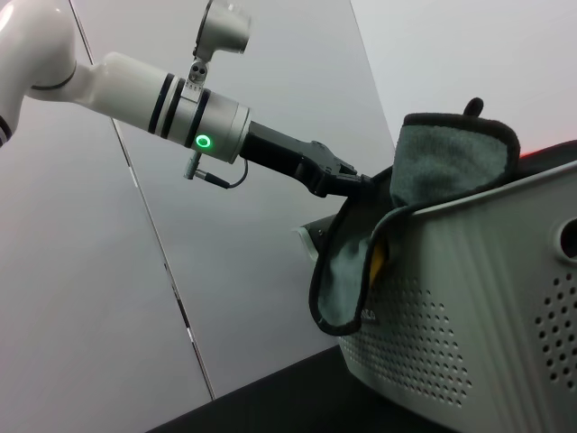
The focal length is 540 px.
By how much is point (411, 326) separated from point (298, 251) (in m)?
0.354

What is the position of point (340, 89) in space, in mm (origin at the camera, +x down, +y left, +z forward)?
(-202, -73, 863)

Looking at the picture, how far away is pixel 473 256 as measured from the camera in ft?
1.272

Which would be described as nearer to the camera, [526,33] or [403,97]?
[526,33]

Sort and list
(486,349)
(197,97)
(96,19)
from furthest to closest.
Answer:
(96,19), (197,97), (486,349)

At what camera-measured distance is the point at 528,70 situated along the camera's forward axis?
62.2cm

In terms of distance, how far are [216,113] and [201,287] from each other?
31.4cm

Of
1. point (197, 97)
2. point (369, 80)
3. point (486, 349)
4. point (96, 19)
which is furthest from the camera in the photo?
point (369, 80)

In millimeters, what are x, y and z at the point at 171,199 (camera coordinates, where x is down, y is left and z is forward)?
(-25, 169, 751)

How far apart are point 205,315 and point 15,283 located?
23.7 cm

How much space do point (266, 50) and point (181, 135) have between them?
0.366 m

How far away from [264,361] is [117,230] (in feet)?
0.886

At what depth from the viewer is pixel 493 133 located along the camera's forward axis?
398mm

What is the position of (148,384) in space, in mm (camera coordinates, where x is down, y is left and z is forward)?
(217, 190, 717)

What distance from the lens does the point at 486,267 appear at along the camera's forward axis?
15.25 inches

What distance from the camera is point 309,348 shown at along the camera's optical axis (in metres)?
0.795

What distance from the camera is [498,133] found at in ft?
1.300

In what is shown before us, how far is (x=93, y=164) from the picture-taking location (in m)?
0.722

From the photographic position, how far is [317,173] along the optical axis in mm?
530

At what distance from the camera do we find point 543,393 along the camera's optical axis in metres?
0.396

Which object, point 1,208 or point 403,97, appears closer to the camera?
point 1,208

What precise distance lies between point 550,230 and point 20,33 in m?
0.415

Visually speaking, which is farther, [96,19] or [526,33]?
[96,19]
